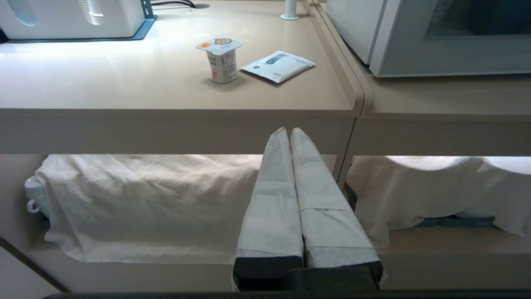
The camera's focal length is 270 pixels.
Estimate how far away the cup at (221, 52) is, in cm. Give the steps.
Actual size ≈ 7.8 cm
Edges: (215, 38), (234, 79)
Size in pixels = √((234 − 215)² + (79 − 38)²) = 45 px
Depth = focal length × actual size ÷ size in pixels = 270 × 7.8 ÷ 45 = 46.8 cm
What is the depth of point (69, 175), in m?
0.738
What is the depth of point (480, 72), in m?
0.501
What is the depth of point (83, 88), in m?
0.466
